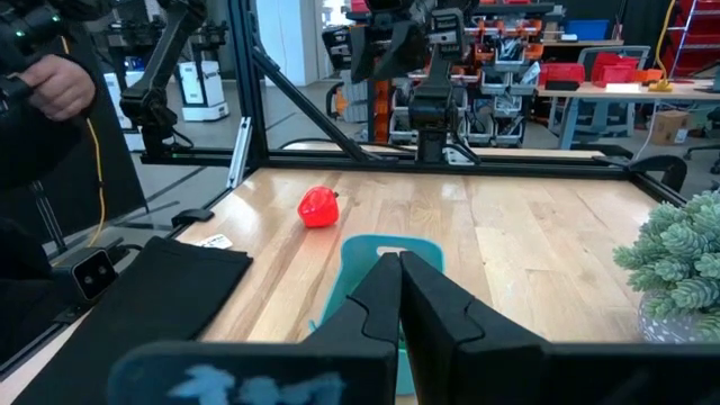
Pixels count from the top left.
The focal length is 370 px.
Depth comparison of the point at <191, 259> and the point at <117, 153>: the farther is the point at <117, 153>.
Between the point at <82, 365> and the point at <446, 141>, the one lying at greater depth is the point at <446, 141>.
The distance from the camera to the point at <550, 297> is 0.399 m.
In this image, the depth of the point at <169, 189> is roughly 2.778 m.
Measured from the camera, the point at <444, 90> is 0.678 m away.
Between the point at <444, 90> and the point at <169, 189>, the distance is 2.659 m.
